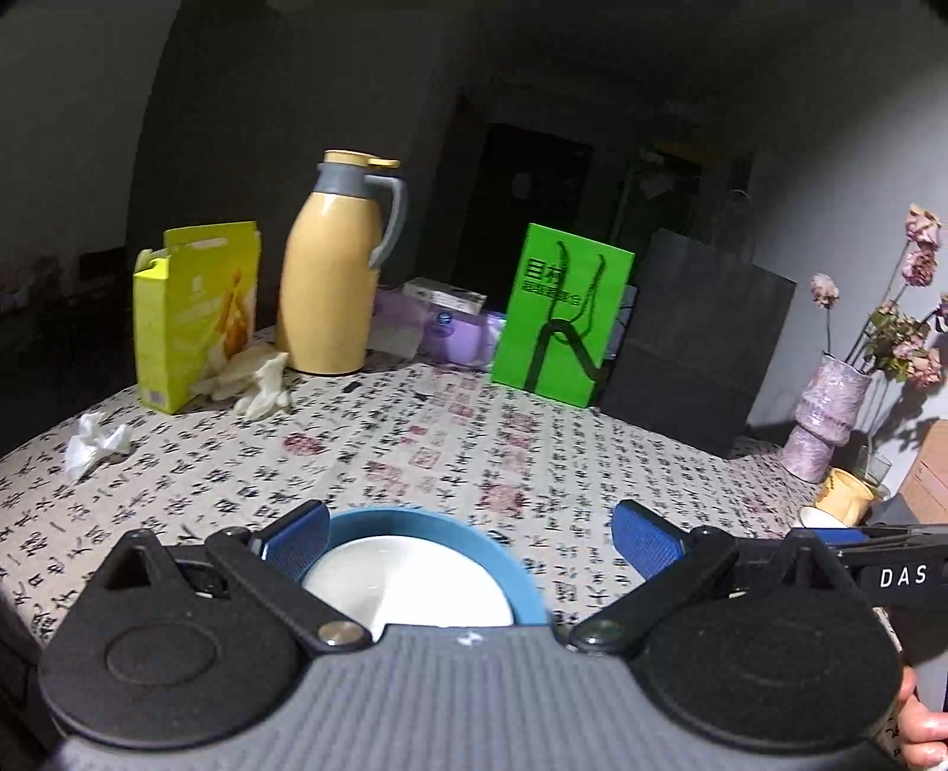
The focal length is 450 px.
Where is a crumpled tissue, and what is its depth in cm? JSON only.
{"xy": [93, 446], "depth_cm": 30.4}
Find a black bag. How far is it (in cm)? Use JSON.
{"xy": [694, 368], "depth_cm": 67.6}
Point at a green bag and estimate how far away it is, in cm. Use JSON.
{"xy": [563, 315], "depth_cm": 71.0}
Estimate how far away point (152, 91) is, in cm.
165.4
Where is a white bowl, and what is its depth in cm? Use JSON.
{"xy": [408, 583], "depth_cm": 26.5}
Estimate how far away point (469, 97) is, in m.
3.311
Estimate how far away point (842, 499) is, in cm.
50.6
